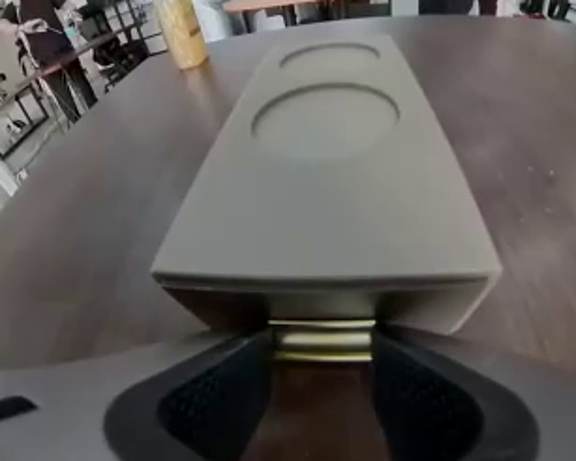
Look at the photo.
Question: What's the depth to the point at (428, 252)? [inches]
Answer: 3 in.

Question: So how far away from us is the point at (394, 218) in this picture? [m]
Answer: 0.09 m.

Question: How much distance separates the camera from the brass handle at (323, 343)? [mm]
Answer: 104 mm.

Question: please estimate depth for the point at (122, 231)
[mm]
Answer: 219 mm.

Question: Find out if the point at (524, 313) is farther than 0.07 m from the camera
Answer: Yes.

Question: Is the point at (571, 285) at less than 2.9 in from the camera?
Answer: No.

